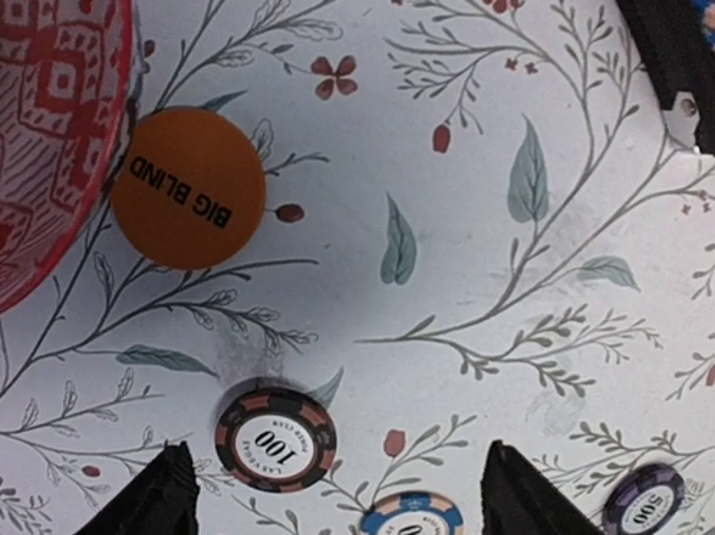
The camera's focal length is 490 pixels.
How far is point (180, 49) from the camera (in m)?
0.136
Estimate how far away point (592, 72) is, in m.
0.136
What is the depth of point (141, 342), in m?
0.149
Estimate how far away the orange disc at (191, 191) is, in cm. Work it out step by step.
Physical span ≈ 4.8 cm
Endpoints: (164, 266), (219, 116)
Span in the image = √((219 - 164)² + (266 - 116)²) = 160 px
Distance = focal length · physical span / span in the image = 490 · 4.8 / 160 = 14.7 cm
